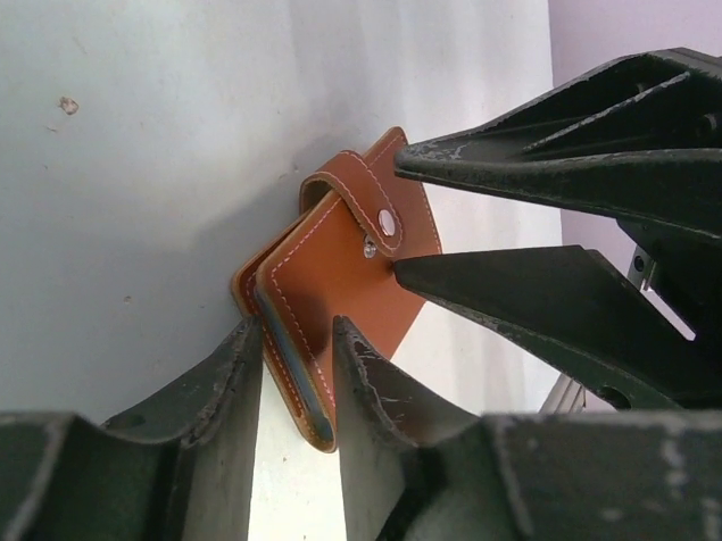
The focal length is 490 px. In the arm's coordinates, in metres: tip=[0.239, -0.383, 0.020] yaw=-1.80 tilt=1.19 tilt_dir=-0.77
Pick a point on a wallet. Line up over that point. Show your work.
Wallet: at (317, 276)
Where the gripper would land: (296, 328)
Gap right in the picture ≈ 0.003 m
Gap up in the picture ≈ 0.016 m
Picture right, in the arm's axes = (cos(yaw), sin(yaw)) = (cos(-1.80), sin(-1.80)) = (-0.227, -0.974)
Picture up, in the arm's axes = (-sin(yaw), cos(yaw)) = (0.974, -0.227)
Move = gap right × picture right + gap up × picture up = 0.003 × (-0.227, -0.974) + 0.016 × (0.974, -0.227) = (0.015, -0.007) m
Target = tip + move = (0.239, -0.383) + (0.015, -0.007) = (0.254, -0.390) m
Length of the move = √(0.015² + (-0.007)²) = 0.017 m
Lined up already (within 0.02 m)? 0.017 < 0.02, so yes
